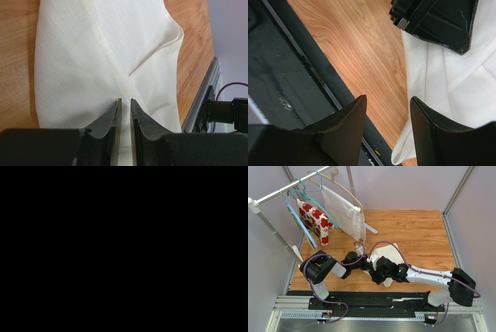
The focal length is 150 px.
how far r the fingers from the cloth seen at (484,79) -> 5.4 inches.
